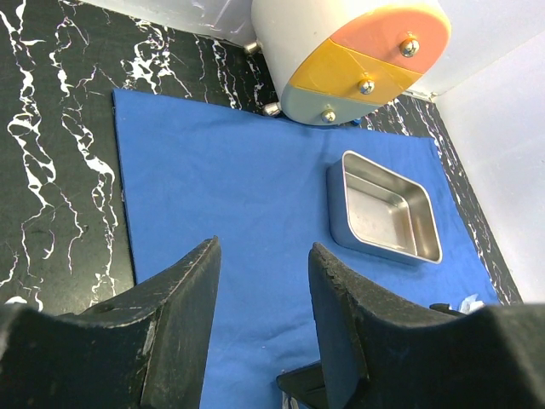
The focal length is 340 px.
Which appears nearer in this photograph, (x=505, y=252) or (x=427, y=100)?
(x=505, y=252)

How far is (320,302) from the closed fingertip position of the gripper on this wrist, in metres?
0.044

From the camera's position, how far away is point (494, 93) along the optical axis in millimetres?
900

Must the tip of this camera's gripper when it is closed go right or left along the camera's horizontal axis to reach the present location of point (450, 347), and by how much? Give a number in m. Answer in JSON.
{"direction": "right", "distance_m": 0.024}

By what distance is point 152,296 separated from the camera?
8.4 cm

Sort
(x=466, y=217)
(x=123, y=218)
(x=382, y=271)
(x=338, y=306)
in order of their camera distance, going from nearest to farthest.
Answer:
(x=338, y=306) → (x=123, y=218) → (x=382, y=271) → (x=466, y=217)

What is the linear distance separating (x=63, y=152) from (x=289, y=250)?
0.290 meters

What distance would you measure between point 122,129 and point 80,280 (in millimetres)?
175

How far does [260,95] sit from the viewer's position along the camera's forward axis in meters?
0.547

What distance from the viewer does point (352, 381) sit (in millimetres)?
71

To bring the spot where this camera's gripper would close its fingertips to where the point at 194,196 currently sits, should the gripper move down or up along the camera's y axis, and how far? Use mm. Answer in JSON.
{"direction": "up", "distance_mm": 31}

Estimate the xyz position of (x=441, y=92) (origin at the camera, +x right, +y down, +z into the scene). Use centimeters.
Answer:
(52.6, -34.3, 99.3)

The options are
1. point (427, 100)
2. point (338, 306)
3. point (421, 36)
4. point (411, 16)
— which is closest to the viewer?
point (338, 306)

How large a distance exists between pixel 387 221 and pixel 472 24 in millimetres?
493

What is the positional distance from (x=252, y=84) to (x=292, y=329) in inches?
15.00

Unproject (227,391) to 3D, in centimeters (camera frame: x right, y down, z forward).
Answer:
(-3.9, 18.7, 33.6)

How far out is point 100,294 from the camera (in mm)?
311

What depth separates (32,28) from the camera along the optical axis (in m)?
0.370

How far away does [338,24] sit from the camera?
37.5 centimetres

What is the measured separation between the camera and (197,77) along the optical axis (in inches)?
19.05

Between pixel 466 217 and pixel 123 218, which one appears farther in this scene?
pixel 466 217

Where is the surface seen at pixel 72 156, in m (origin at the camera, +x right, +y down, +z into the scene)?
(-0.201, -0.052, 0.344)

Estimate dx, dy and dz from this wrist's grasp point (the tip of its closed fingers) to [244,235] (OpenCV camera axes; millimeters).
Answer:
(-25, 17, 272)

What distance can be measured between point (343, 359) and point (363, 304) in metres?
0.014

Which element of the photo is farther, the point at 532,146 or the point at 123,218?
the point at 532,146

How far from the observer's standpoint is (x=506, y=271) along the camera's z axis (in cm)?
83.7

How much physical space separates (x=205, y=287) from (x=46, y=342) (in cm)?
7.8
